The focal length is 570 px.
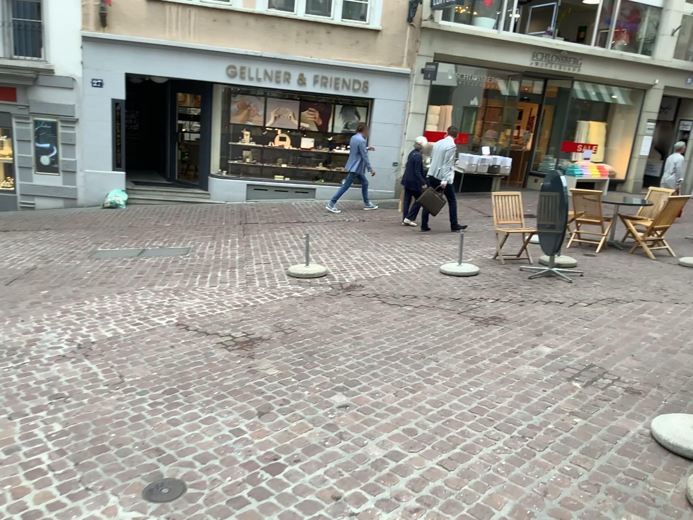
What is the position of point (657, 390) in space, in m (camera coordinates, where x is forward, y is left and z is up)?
(3.65, -2.02, -0.82)

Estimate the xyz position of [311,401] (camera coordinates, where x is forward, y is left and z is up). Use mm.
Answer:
(3408, 176, -833)

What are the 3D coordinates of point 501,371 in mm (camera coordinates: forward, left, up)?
(3904, -1087, -752)

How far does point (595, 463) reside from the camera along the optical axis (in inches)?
109

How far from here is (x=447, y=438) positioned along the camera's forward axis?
9.79 feet

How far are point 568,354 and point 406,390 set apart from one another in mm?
1439

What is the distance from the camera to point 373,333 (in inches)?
183

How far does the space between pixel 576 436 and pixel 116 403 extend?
8.47 feet

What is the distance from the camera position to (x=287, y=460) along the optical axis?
2760 mm

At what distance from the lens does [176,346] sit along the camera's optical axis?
14.2 feet

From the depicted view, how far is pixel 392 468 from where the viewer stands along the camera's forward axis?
2703 millimetres

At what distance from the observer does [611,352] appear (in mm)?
4312

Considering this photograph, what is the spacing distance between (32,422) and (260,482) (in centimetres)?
140

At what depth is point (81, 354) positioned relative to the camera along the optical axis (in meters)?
4.16

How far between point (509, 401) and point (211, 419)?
5.73 ft

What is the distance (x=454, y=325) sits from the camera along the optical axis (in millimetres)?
4887

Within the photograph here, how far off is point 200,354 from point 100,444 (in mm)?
1312
